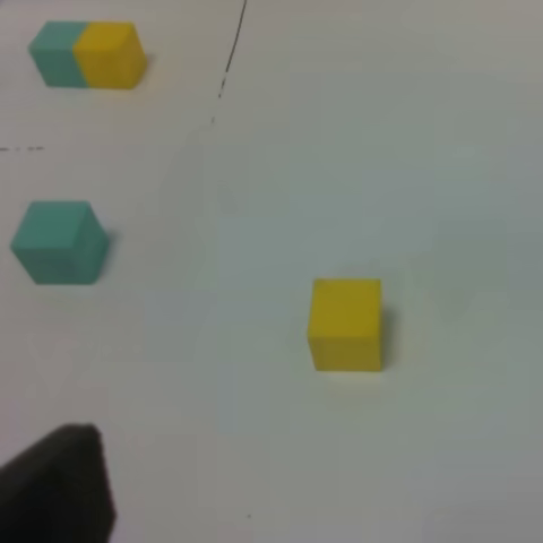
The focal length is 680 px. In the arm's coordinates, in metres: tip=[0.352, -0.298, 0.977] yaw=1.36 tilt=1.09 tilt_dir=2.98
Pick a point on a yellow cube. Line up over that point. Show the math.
Yellow cube: pixel (345, 313)
Going straight down, the gripper lands: below the image
Error right in the image ~ -0.032 m
Error up in the image ~ 0.177 m
Image right, in the arm's axes = (cos(yaw), sin(yaw)) = (cos(1.36), sin(1.36)) = (0.209, 0.978)
Image up, in the arm's axes = (-sin(yaw), cos(yaw)) = (-0.978, 0.209)
Move = error right * image right + error up * image up = -0.032 * (0.209, 0.978) + 0.177 * (-0.978, 0.209) = (-0.180, 0.006) m
Target = tip + move = (0.352, -0.298) + (-0.180, 0.006) = (0.172, -0.292) m
Distance to move = sqrt((-0.180)**2 + 0.006**2) = 0.180 m
Lined up before the move (within 0.02 m)? 0.180 >= 0.02, so no
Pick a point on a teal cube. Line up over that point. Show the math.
Teal cube: pixel (59, 246)
Going straight down, the gripper lands: below the image
Error right in the image ~ -0.212 m
Error up in the image ~ 0.239 m
Image right, in the arm's axes = (cos(yaw), sin(yaw)) = (cos(1.36), sin(1.36)) = (0.209, 0.978)
Image up, in the arm's axes = (-sin(yaw), cos(yaw)) = (-0.978, 0.209)
Move = error right * image right + error up * image up = -0.212 * (0.209, 0.978) + 0.239 * (-0.978, 0.209) = (-0.278, -0.157) m
Target = tip + move = (0.352, -0.298) + (-0.278, -0.157) = (0.074, -0.455) m
Distance to move = sqrt((-0.278)**2 + (-0.157)**2) = 0.319 m
Lined up before the move (within 0.02 m)? 0.319 >= 0.02, so no
